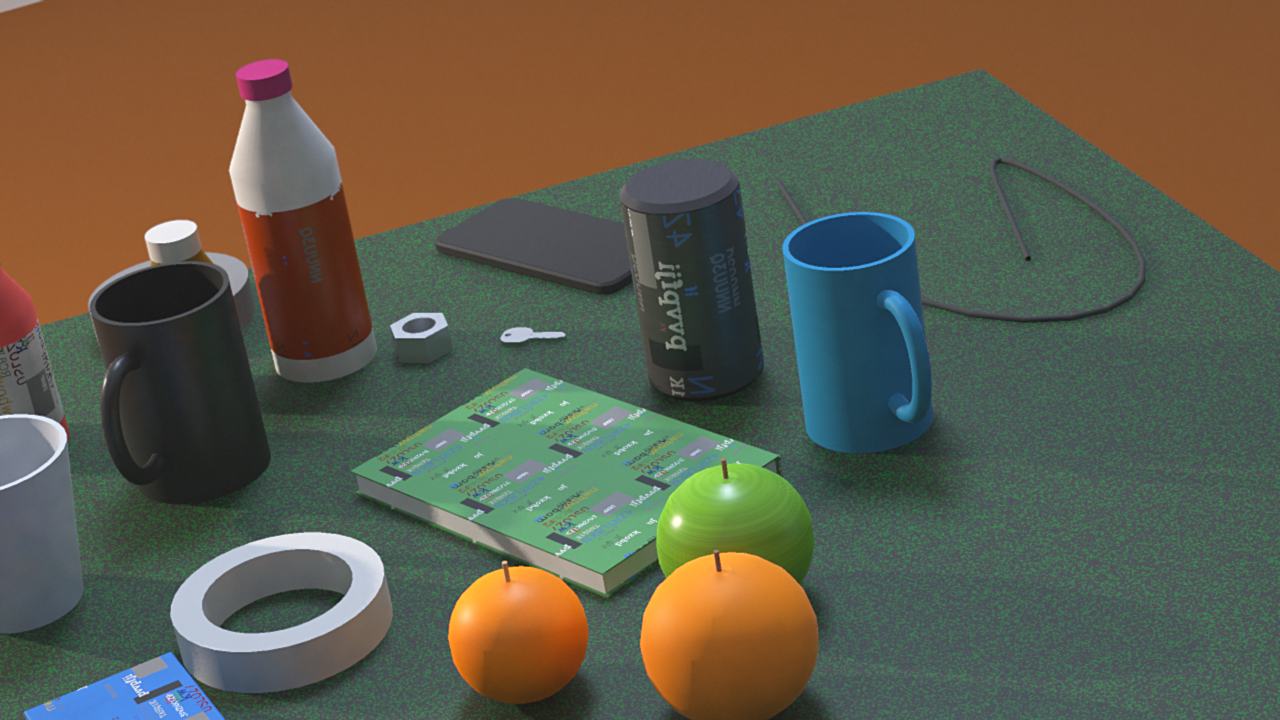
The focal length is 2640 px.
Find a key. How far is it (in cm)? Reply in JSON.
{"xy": [528, 337], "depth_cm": 156.7}
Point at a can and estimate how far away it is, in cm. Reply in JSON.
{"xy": [692, 279], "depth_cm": 143.5}
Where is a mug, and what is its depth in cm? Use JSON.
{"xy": [859, 331], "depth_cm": 136.5}
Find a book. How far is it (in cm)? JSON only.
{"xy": [551, 477], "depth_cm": 139.4}
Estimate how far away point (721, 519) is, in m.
1.238
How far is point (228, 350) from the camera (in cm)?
143.4
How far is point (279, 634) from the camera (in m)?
1.277
